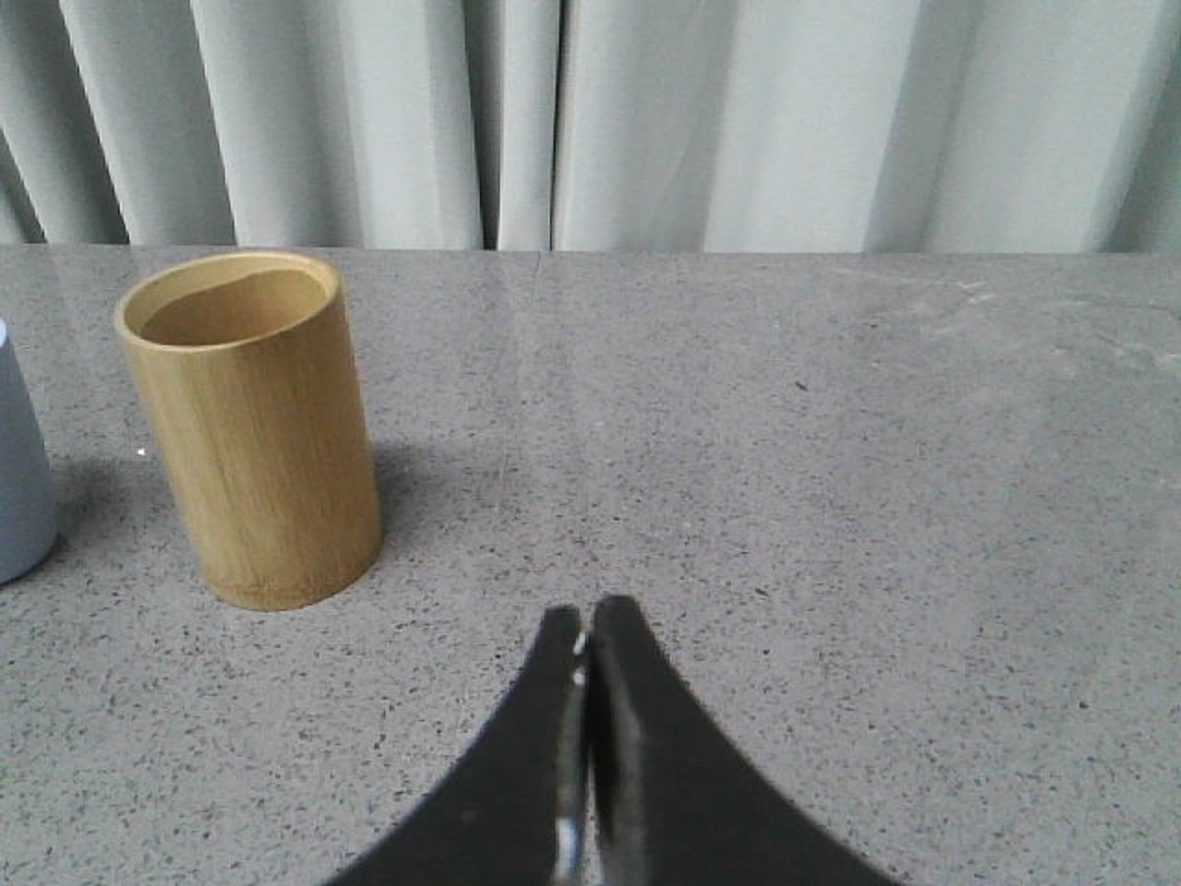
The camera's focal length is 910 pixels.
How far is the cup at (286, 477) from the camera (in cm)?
37.4
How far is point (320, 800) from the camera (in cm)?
31.1
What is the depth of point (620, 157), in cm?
65.4
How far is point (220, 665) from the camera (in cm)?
35.9
